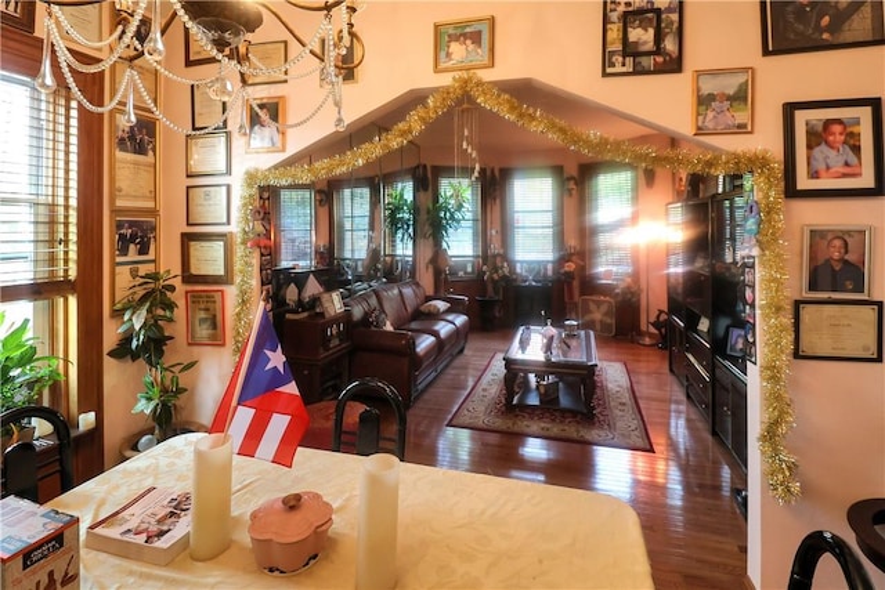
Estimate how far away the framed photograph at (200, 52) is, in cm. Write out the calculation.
Endpoints: (187, 29), (187, 67)
Physical span ≈ 23.8 cm
Apparent span = 67 − 29 = 38 px
Focal length ≈ 440 px
Distance from the camera = focal length × physical span ÷ apparent span = 440 × 23.8 ÷ 38 = 275.6 cm
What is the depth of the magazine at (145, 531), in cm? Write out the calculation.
Endpoints: (86, 529), (190, 529)
Physical span ≈ 26.3 cm
Apparent span = 190 − 86 = 104 px
Distance from the camera = focal length × physical span ÷ apparent span = 440 × 26.3 ÷ 104 = 111.3 cm
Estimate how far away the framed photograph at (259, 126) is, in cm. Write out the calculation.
Endpoints: (266, 97), (266, 153)
Physical span ≈ 33.6 cm
Apparent span = 153 − 97 = 56 px
Distance from the camera = focal length × physical span ÷ apparent span = 440 × 33.6 ÷ 56 = 264.0 cm
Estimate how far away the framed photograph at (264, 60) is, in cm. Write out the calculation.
Endpoints: (267, 41), (267, 84)
Physical span ≈ 25.7 cm
Apparent span = 84 − 41 = 43 px
Distance from the camera = focal length × physical span ÷ apparent span = 440 × 25.7 ÷ 43 = 263.0 cm
